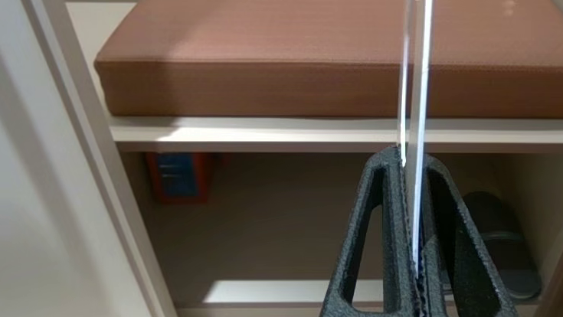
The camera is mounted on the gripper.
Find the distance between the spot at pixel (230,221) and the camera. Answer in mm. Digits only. 1089
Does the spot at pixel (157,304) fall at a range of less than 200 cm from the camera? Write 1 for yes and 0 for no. 1
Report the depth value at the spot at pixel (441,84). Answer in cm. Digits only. 66.5
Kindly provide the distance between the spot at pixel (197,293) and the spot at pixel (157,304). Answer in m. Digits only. 0.180
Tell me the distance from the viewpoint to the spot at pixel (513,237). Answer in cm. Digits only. 93.0
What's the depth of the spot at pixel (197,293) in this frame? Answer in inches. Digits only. 37.4
